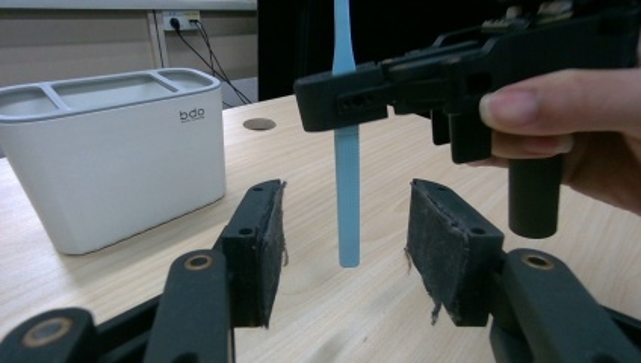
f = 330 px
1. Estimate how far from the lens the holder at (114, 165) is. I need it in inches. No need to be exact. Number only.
9
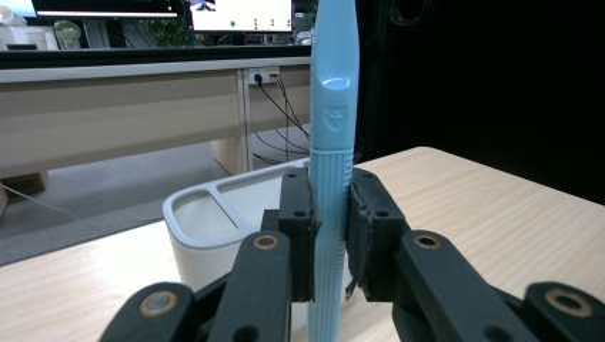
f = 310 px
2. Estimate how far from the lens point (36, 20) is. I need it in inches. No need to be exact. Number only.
61
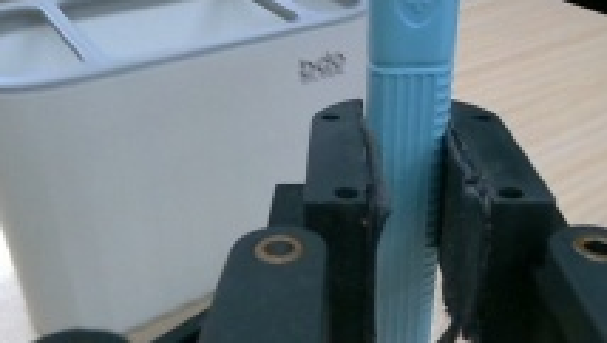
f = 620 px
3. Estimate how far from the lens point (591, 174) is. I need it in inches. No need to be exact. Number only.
13
